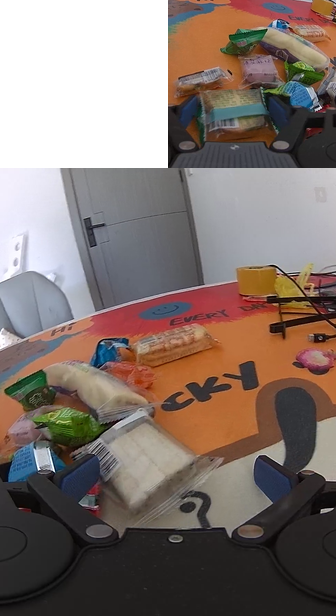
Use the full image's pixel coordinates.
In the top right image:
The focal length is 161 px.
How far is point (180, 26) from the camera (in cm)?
28.5
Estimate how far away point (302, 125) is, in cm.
7.4
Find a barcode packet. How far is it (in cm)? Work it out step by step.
Pixel: (202, 82)
Edge pixels: (175, 88), (230, 74)
Size in the image = sqrt((230 - 175)**2 + (88 - 74)**2) = 57 px
Physical size ~ 6.0 cm
Distance from the camera = focal length * physical size / size in the image = 161 * 6.0 / 57 = 16.9 cm
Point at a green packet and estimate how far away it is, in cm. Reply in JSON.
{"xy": [245, 41], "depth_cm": 20.1}
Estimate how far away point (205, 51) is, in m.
0.229
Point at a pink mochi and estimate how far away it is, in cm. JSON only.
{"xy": [258, 70], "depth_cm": 17.5}
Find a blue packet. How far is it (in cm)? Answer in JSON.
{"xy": [299, 95], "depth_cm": 14.1}
